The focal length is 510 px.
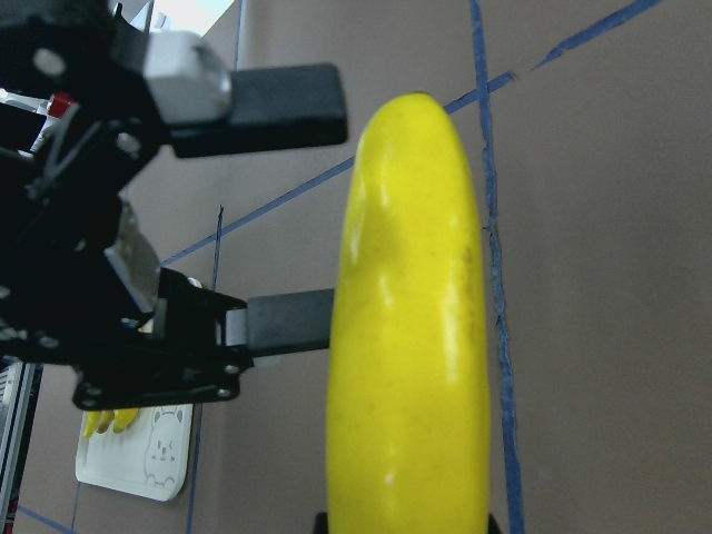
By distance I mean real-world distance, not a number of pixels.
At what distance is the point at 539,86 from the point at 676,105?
0.302ft

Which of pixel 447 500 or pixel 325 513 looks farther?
pixel 325 513

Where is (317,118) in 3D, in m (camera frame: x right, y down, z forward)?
(-0.009, -0.032, 0.114)

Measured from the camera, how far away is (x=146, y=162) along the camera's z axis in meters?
0.11

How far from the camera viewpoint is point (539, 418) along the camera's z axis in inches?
11.70

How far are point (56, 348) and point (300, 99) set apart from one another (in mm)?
109

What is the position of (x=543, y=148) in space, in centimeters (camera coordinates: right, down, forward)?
(12.1, -7.6, 33.5)

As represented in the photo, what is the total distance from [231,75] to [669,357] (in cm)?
24.8

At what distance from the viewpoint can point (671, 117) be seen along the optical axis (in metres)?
0.28

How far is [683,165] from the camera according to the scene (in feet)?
0.89

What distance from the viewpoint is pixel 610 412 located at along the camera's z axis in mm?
270

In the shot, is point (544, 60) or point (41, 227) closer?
point (41, 227)

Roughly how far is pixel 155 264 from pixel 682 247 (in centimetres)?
25.0

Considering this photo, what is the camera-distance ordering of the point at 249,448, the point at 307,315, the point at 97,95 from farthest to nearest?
the point at 249,448, the point at 307,315, the point at 97,95

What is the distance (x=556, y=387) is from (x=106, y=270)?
24.8 centimetres

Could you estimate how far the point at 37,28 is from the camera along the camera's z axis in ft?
0.30

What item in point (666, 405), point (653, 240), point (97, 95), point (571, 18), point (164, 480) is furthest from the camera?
point (164, 480)

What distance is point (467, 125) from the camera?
387 mm

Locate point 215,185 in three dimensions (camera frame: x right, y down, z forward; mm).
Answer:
(-194, -110, 703)

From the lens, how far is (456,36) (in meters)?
0.42

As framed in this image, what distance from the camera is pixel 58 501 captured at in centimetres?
88.7

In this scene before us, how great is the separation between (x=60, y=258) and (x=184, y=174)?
0.70 metres
